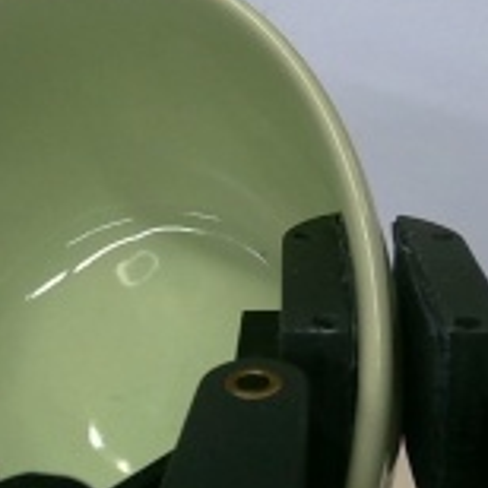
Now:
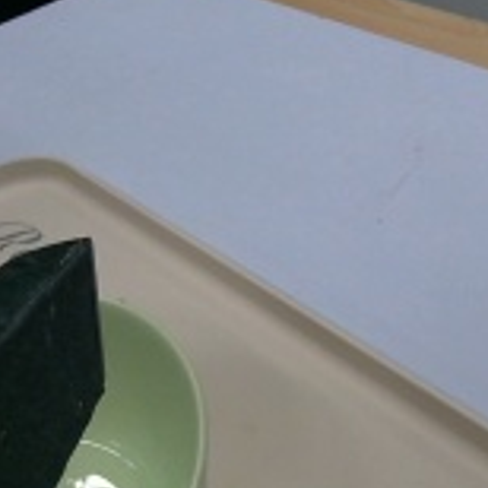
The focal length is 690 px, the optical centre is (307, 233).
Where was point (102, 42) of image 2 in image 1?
out of view
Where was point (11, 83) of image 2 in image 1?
out of view
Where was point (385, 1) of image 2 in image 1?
out of view
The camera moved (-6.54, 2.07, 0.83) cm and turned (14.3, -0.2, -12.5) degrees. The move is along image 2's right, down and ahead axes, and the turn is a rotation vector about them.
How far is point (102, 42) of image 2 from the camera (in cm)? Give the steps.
Match in image 1: out of view, so can't triangulate
Depth by eye ≈ 49.2 cm
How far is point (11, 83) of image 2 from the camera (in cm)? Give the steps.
Match in image 1: out of view, so can't triangulate
Depth by eye ≈ 45.4 cm
